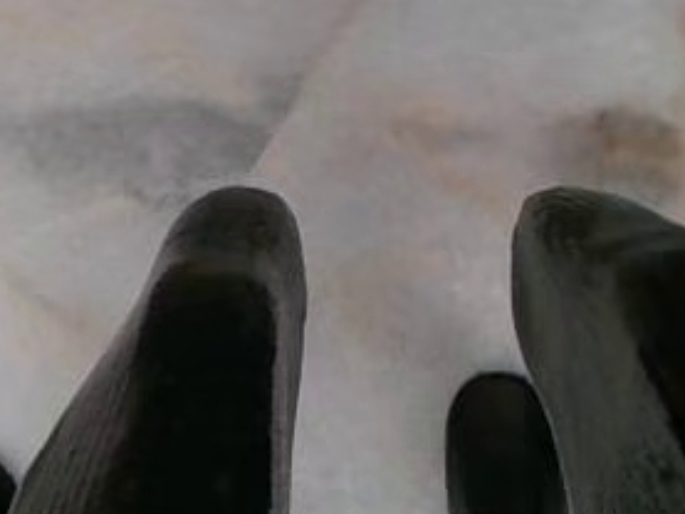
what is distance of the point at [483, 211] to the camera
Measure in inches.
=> approximately 26.1 in
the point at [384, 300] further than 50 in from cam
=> no
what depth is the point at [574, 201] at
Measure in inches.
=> approximately 3.9 in
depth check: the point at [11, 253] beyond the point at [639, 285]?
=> yes
